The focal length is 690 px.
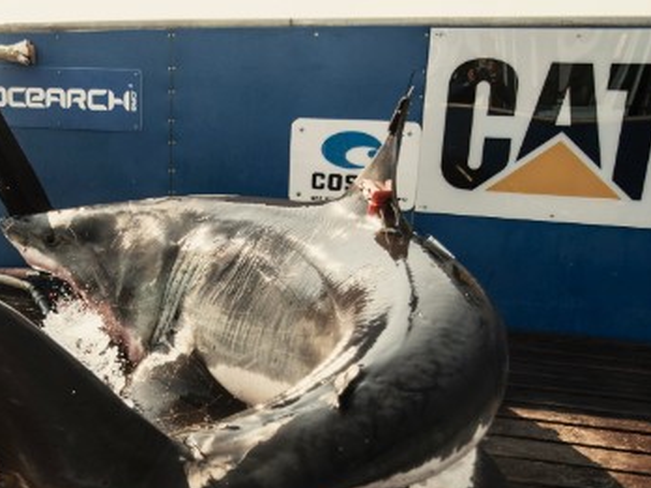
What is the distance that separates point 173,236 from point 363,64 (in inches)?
98.9

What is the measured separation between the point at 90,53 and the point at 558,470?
197 inches

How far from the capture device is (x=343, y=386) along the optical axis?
1.91 metres

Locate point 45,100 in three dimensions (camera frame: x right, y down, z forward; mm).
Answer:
(-2625, -1362, 6258)

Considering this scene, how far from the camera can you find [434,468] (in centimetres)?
207

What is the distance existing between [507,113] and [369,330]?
147 inches

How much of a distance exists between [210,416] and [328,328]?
2.82 ft

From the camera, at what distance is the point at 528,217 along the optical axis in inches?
226

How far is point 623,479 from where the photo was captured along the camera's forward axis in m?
3.63

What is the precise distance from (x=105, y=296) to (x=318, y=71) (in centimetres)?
270

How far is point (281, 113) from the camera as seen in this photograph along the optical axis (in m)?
5.94

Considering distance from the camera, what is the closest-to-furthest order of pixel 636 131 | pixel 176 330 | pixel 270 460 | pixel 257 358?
pixel 270 460
pixel 257 358
pixel 176 330
pixel 636 131

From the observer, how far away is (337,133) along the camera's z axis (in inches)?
231

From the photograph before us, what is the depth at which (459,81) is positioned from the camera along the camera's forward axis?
222 inches

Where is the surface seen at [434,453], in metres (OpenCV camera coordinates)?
(0.31, 0.61, 2.04)

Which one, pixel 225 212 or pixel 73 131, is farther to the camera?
pixel 73 131

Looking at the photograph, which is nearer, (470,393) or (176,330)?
(470,393)

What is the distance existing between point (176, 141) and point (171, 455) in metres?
4.85

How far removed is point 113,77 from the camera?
6131 mm

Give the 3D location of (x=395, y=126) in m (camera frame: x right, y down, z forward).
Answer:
(0.34, -0.58, 3.54)

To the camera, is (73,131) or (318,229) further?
(73,131)

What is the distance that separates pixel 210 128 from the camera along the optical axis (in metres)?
6.10

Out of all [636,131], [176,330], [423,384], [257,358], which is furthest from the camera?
[636,131]
